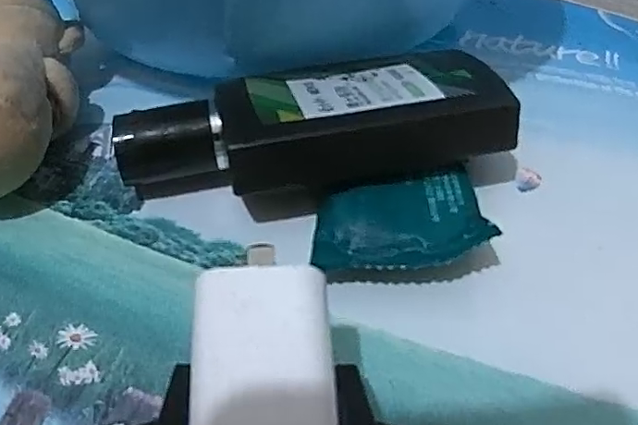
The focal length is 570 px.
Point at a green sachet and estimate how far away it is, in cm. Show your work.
Location: (403, 224)
Opposite edges: (312, 247), (481, 213)
Size in the image = √((481 − 312)² + (247 − 213)²) = 172 px
Real size ≈ 4.9 cm
Distance from the camera = focal length × real size ÷ size in the image = 570 × 4.9 ÷ 172 = 16.2 cm
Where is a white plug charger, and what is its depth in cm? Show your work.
Location: (264, 331)
Opposite edges: (190, 400), (336, 400)
Size in the image = 336 − 190 = 146 px
Real size ≈ 2.5 cm
Distance from the camera = focal length × real size ÷ size in the image = 570 × 2.5 ÷ 146 = 9.8 cm
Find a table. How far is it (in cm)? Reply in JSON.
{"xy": [597, 257], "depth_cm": 15.4}
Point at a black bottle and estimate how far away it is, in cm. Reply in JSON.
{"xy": [348, 127], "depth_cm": 14.9}
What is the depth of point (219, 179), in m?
0.184
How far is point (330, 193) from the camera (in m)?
0.164
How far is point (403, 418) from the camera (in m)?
0.127
